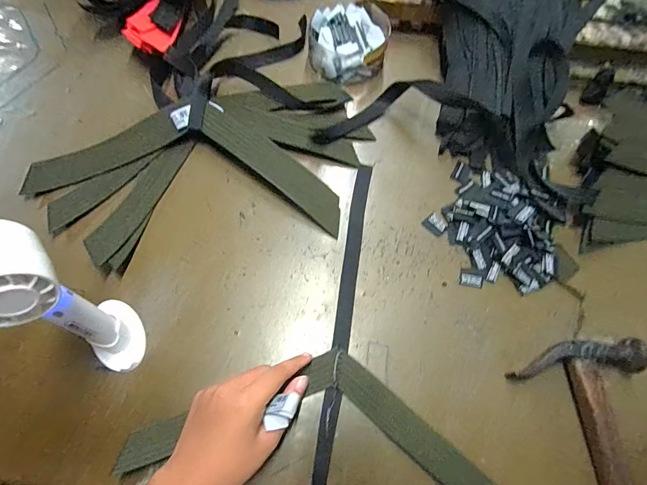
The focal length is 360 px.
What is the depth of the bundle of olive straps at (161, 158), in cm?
39.1
